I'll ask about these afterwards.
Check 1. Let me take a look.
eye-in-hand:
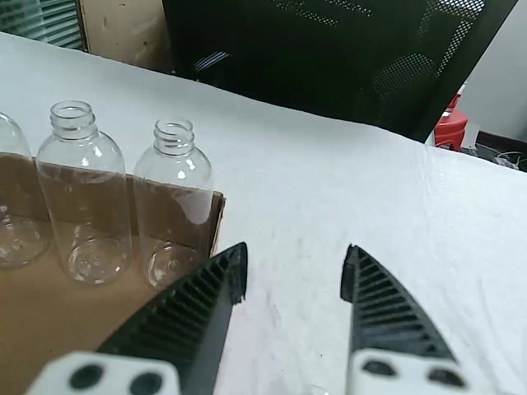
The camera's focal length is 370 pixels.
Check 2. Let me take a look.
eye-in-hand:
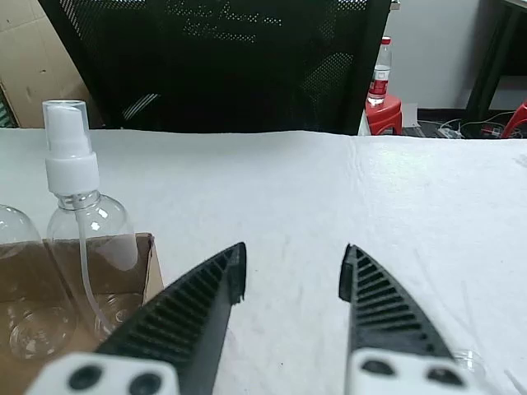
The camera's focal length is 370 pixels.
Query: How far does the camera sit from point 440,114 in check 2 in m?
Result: ~1.992 metres
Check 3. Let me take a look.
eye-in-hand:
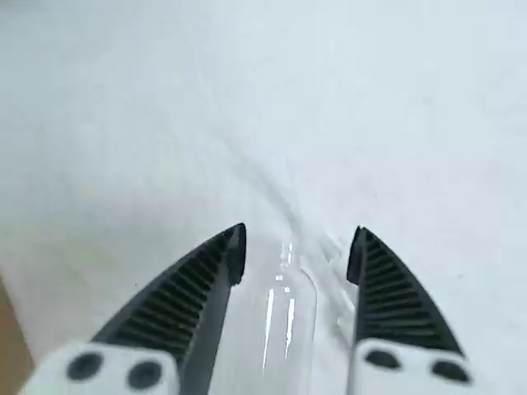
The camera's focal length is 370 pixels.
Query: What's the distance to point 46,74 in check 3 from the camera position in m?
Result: ~0.288 metres
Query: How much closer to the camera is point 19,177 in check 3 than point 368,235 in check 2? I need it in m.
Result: 0.049 metres
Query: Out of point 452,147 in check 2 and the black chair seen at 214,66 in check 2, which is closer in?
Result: Point 452,147 in check 2
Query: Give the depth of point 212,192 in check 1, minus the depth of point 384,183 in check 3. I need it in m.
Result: -0.054 metres
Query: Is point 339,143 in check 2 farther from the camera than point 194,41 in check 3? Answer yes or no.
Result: Yes
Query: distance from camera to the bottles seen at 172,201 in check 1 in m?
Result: ~0.196 metres
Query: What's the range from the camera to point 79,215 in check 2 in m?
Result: ~0.186 metres
